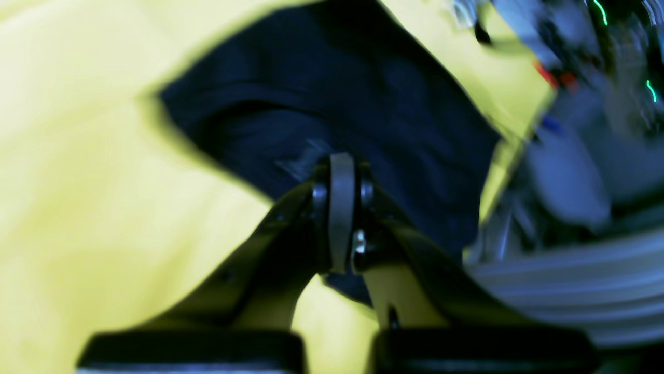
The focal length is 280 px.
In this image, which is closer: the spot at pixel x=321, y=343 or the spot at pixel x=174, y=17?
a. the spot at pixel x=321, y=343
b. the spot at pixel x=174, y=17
a. the spot at pixel x=321, y=343
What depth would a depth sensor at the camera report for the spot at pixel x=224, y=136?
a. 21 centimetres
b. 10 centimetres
a. 21 centimetres
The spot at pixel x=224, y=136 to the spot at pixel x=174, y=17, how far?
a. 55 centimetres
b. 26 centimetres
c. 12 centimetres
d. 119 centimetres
c. 12 centimetres
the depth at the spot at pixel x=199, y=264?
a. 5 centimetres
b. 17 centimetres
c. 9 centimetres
b. 17 centimetres
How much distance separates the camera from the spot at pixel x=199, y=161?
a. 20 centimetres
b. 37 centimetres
a. 20 centimetres
